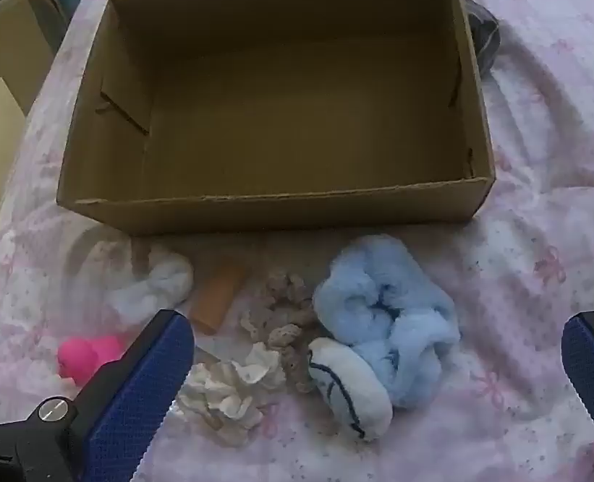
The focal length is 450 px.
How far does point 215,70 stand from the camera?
0.38m

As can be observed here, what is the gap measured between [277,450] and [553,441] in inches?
5.85

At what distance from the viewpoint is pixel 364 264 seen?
23.8 cm

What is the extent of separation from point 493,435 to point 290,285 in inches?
5.90

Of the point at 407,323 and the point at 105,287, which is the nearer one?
the point at 407,323

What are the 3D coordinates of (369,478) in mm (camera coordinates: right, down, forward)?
(31, 122, 203)

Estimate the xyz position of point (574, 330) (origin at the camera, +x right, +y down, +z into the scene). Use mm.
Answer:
(65, 24, 90)

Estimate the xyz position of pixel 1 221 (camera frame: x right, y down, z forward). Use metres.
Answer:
(-0.344, -0.010, 0.430)

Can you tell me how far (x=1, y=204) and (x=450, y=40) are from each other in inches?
20.10

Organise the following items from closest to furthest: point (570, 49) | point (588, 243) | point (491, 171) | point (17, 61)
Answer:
point (491, 171), point (588, 243), point (570, 49), point (17, 61)

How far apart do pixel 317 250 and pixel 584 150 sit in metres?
0.22

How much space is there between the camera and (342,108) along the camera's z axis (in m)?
0.34

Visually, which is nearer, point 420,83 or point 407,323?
point 407,323

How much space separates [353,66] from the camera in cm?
34.9

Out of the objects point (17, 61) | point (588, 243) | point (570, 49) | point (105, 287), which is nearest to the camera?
point (588, 243)

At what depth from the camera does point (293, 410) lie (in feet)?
0.79

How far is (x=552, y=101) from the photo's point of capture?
1.066ft

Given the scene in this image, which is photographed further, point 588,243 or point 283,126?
point 283,126

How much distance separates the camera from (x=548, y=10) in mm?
397

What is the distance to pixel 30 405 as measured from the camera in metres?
0.26

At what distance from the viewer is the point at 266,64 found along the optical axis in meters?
0.37

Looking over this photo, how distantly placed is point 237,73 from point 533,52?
11.12 inches

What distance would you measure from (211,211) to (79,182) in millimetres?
110
